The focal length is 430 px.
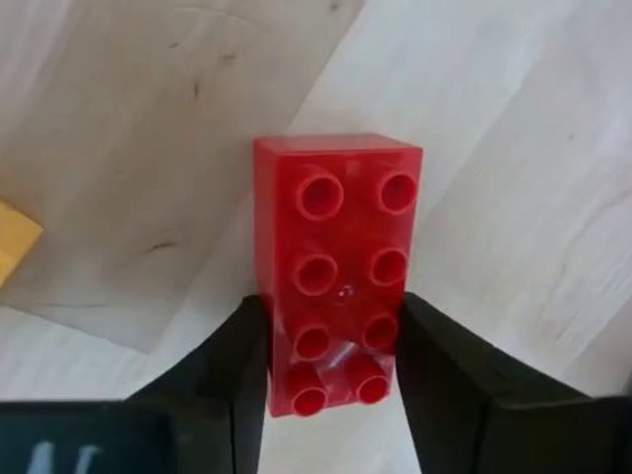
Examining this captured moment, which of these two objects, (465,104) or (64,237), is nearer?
(64,237)

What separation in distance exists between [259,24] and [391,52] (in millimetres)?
31

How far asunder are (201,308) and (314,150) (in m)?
0.050

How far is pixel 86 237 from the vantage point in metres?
0.089

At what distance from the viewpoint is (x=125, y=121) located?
0.276ft

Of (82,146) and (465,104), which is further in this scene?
(465,104)

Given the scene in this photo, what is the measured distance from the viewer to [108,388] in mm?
104

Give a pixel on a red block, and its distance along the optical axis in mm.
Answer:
(336, 270), 87 mm

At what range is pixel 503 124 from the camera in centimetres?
11.7

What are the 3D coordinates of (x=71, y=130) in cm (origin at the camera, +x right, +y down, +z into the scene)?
(-4.9, -2.1, 8.1)

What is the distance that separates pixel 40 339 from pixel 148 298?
0.026 meters

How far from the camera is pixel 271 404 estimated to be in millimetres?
96

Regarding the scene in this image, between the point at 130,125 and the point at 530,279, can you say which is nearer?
the point at 130,125

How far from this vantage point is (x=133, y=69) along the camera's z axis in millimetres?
81

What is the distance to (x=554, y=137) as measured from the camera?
0.408 ft

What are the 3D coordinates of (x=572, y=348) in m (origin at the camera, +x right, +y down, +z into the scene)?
(0.093, 0.041, 0.163)

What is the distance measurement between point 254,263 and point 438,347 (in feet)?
0.158

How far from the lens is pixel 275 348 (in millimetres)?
92
